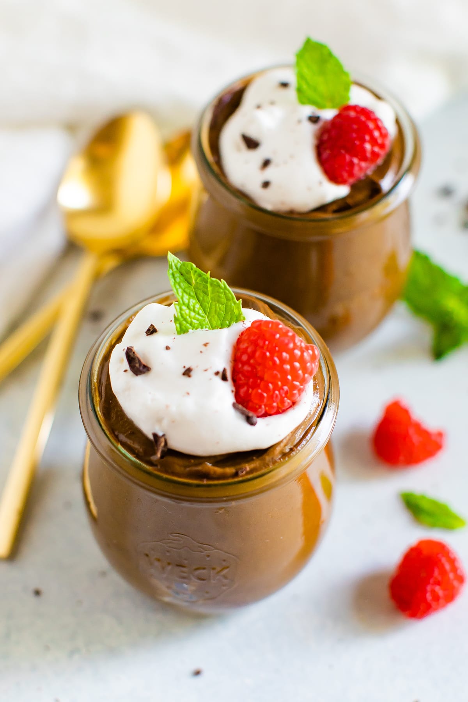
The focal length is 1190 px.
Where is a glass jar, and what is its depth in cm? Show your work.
Location: (208, 514)
Opposite edges: (90, 520), (332, 478)
Size in pixels = sqrt((332 - 90)^2 + (520 - 478)^2) = 246 px
Real size: about 6.5 cm
Distance from the camera = focal length * real size / size in pixels = 1190 * 6.5 / 246 = 31.4 cm
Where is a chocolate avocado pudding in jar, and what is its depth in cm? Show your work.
Location: (208, 443)
Opposite edges: (206, 274), (208, 611)
Size in pixels = sqrt((208 - 206)^2 + (611 - 274)^2) = 337 px
Real size: about 8.6 cm
Distance from the camera = focal length * real size / size in pixels = 1190 * 8.6 / 337 = 30.4 cm
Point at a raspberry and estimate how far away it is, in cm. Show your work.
Location: (272, 367)
Opposite edges: (261, 416), (281, 322)
Size in pixels = sqrt((281 - 261)^2 + (416 - 322)^2) = 96 px
Real size: about 2.4 cm
Distance from the camera = focal length * real size / size in pixels = 1190 * 2.4 / 96 = 29.8 cm
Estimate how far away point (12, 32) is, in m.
0.492
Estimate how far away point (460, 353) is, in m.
0.437
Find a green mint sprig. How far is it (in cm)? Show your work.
Location: (201, 298)
Opposite edges: (167, 262), (230, 326)
Size in pixels = sqrt((230 - 167)^2 + (326 - 262)^2) = 90 px
Real size: about 2.3 cm
Distance from the camera = focal length * real size / size in pixels = 1190 * 2.3 / 90 = 30.4 cm
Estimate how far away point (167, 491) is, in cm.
29.3
